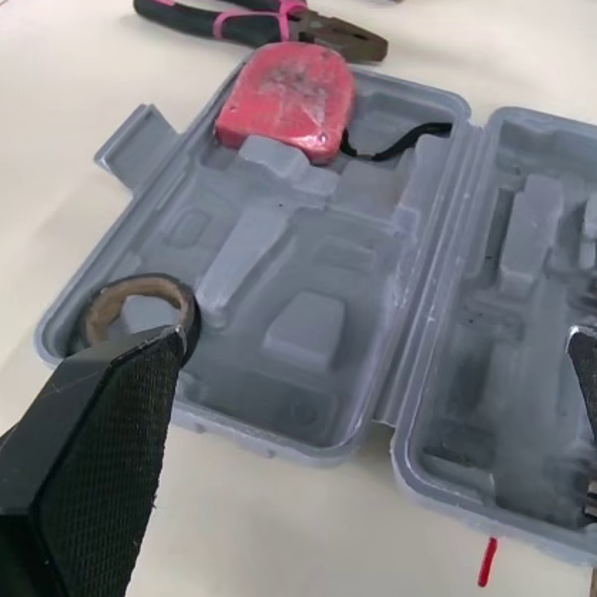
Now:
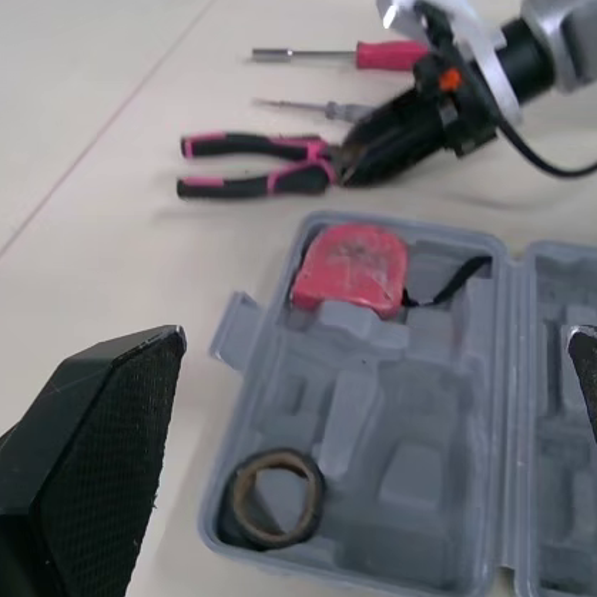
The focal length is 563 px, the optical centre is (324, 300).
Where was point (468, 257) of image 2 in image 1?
[427, 119]
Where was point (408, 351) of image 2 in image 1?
[333, 200]
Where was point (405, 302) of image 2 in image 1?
[344, 149]
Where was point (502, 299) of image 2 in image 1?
[453, 158]
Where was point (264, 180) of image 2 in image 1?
[217, 20]
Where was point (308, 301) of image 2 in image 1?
[233, 137]
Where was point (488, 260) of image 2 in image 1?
[448, 125]
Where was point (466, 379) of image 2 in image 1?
[396, 239]
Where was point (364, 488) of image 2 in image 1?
[246, 330]
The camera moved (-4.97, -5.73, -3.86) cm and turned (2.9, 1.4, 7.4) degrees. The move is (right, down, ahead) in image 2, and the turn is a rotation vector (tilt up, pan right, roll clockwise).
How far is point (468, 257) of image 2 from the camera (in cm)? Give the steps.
Same point in image 1: (427, 119)
Lens distortion: small
Without the rotation = (427, 119) rotated by (-2.9, -1.4, -7.4) degrees = (390, 140)
Parallax in y = 140 − 257 = -117 px
Pixels from centre = 140 − 300 = -160 px
Depth = (focal length × move down − pixels from centre × move ahead) / parallax = (563 × (-5.73) − (-160) × (-3.86)) / (-117) = (-3225.99 − 617.6) / (-117) = -3843.59 / (-117) = 32.9 cm
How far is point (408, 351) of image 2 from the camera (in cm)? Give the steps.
Same point in image 1: (333, 200)
Lens distortion: small
Without the rotation = (333, 200) rotated by (-2.9, -1.4, -7.4) degrees = (308, 230)
Parallax in y = 230 − 351 = -121 px
Pixels from centre = 230 − 300 = -70 px
Depth = (focal length × move down − pixels from centre × move ahead) / parallax = (563 × (-5.73) − (-70) × (-3.86)) / (-121) = (-3225.99 − 270.2) / (-121) = -3496.19 / (-121) = 28.9 cm
